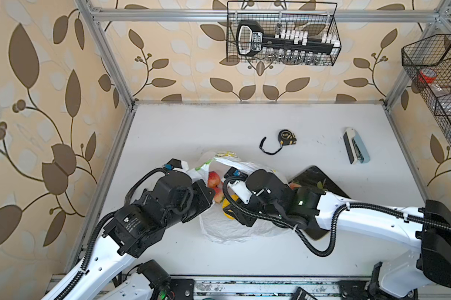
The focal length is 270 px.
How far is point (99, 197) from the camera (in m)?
1.003
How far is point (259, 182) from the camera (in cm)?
58.6
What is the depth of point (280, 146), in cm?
107.1
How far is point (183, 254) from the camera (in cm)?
102.1
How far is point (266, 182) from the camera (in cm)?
57.0
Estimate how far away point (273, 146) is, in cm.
108.6
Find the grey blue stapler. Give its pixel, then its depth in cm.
(353, 145), 104.2 cm
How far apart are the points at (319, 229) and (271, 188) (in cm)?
12.7
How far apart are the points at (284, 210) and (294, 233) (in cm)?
5.2
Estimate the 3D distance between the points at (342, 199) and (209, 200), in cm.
28.6
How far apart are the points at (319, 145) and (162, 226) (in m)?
0.743
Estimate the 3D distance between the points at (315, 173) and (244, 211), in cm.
52.2
